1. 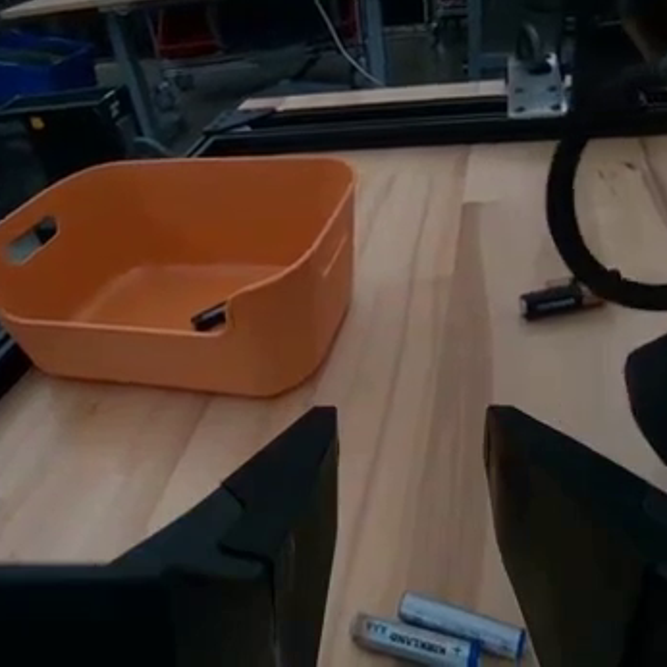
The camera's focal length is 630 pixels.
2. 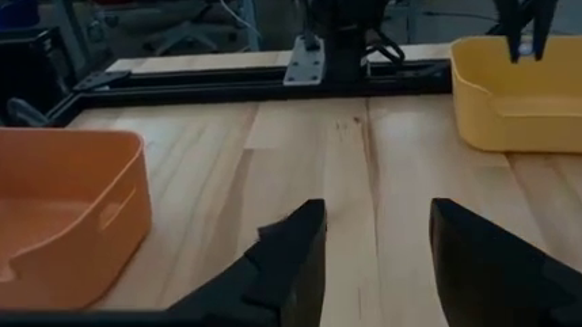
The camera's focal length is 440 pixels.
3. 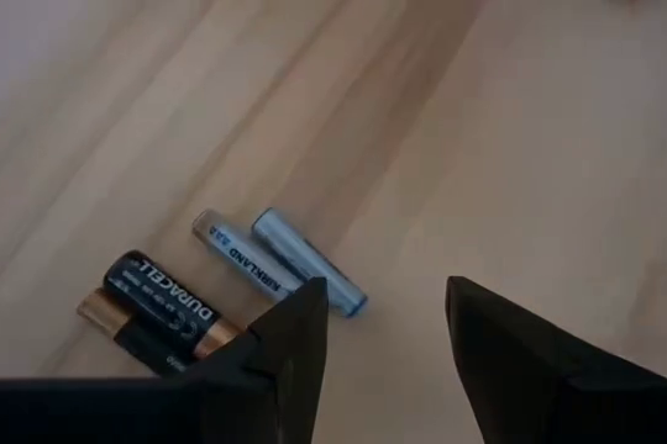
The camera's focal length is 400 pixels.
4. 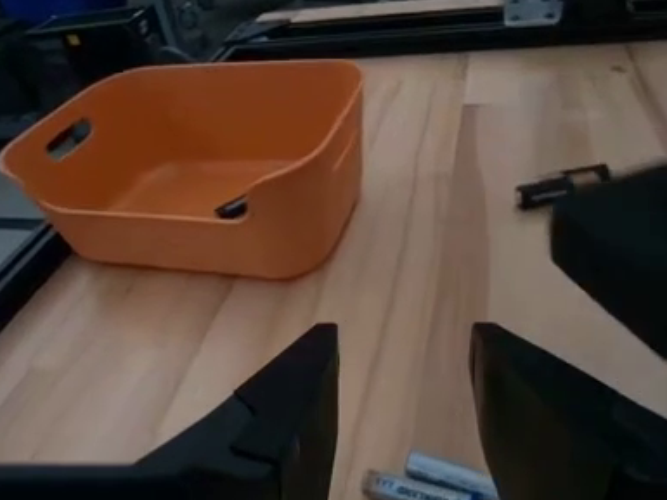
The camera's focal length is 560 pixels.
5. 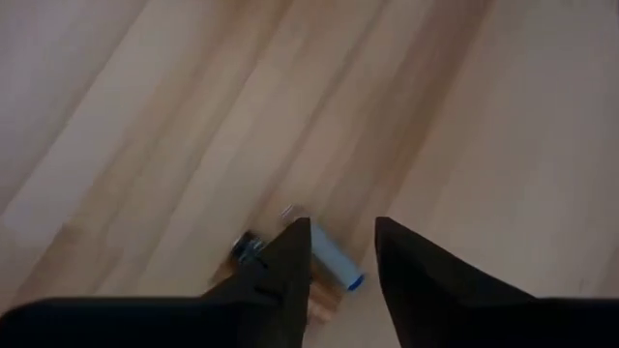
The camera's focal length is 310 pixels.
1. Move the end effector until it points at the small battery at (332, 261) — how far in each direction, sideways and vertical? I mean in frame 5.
left: 2 mm and down: 22 mm
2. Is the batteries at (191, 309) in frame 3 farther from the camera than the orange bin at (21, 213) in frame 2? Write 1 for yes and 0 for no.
0
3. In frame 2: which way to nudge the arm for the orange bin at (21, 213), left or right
left
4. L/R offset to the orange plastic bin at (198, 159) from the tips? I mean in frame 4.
left: 127 mm
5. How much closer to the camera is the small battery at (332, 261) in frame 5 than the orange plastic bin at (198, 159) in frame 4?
303 mm
